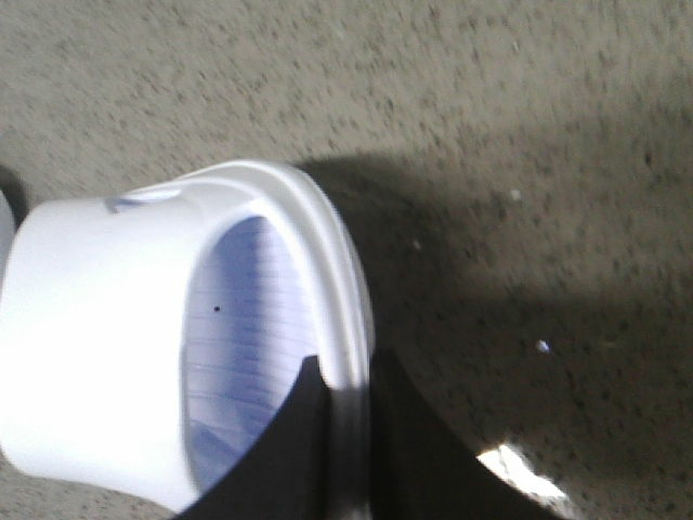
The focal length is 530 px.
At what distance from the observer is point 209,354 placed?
0.504ft

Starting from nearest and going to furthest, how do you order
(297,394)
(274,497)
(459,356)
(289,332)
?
(274,497) → (297,394) → (289,332) → (459,356)

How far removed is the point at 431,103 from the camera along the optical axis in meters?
0.187

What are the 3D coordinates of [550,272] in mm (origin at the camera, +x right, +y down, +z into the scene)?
(60, 7, 160)

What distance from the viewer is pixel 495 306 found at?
16.7cm

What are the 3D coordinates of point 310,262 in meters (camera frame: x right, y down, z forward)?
(-0.008, 0.003, 0.108)

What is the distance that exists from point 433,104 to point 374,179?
33 millimetres

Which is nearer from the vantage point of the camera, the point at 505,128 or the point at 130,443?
the point at 130,443

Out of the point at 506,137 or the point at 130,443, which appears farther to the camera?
the point at 506,137

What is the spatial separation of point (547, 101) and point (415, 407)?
11.8 cm

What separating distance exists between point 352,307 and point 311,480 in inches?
1.62

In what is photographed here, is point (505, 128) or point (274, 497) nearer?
point (274, 497)

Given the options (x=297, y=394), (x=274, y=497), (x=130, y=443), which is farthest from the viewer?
(x=130, y=443)

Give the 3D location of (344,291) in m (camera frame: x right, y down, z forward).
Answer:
(-0.001, 0.009, 0.107)

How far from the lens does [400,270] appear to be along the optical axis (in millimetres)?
185

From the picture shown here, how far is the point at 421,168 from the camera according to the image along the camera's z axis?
0.186 metres

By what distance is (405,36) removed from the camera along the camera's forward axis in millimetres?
196

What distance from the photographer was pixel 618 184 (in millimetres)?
154

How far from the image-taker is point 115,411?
12.4cm

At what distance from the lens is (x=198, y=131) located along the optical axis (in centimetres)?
24.4

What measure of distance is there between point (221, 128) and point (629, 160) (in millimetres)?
163

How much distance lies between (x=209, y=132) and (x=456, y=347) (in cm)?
14.6

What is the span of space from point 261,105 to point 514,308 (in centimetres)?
13.4
